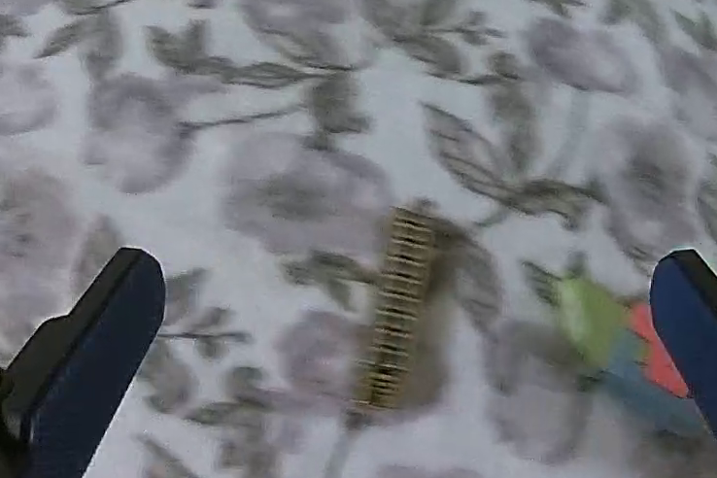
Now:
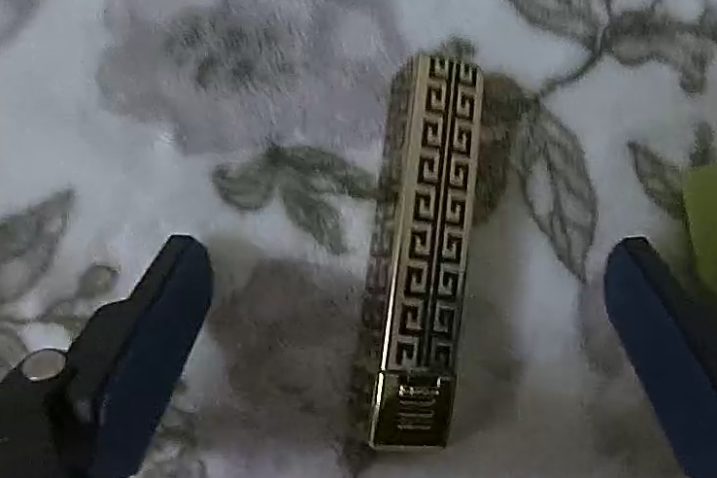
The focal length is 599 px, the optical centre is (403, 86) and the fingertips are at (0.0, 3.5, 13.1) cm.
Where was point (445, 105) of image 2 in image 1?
[409, 236]
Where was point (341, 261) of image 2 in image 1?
[351, 315]
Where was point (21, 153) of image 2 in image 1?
[174, 246]
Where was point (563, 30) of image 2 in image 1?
[488, 193]
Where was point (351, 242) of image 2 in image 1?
[356, 306]
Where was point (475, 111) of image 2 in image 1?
[429, 239]
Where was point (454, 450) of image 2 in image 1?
[406, 426]
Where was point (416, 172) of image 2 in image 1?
[391, 269]
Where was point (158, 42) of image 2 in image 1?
[254, 192]
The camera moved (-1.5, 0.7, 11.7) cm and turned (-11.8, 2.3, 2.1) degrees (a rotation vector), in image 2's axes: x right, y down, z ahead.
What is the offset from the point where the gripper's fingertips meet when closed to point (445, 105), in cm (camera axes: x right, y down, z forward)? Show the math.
In image 1: (409, 236)
Lens distortion: small
With the camera's turn undone = (409, 236) rotated by (11.8, -2.3, -2.1) degrees = (388, 110)
Shift in x = 388 - 445 = -57 px
Pixels from centre = 388 - 403 = -15 px
Depth = (focal length * move right - pixels from centre * move ahead) / shift = (599 * (-1.5) - (-15) * 11.7) / (-57) = (-898.5 - (-175.5)) / (-57) = -723 / (-57) = 12.7 cm
Right of the camera = (x - centre x) * depth / focal length = (445 - 403) * 12.7 / 599 = 0.9 cm
Down from the camera = (y - centre y) * depth / focal length = (105 - 86) * 12.7 / 599 = 0.4 cm
From the fingertips = (right, down, depth) - fingertips = (0.9, 0.4, 12.7) - (0.0, 3.5, 13.1) = (0.9, -3.1, -0.4) cm
If I closed now, would that point be between the fingertips? no
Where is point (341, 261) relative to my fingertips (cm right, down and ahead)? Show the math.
In image 1: (351, 315)
Lens distortion: too large to triangulate
Depth ≈ 12.6 cm
Right of the camera ≈ -1.4 cm
Down from the camera ≈ 3.8 cm
From the fingertips = (right, down, depth) - fingertips = (-1.4, 3.8, 12.6) - (0.0, 3.5, 13.1) = (-1.4, 0.3, -0.5) cm
If I closed now, would that point be between the fingertips? yes
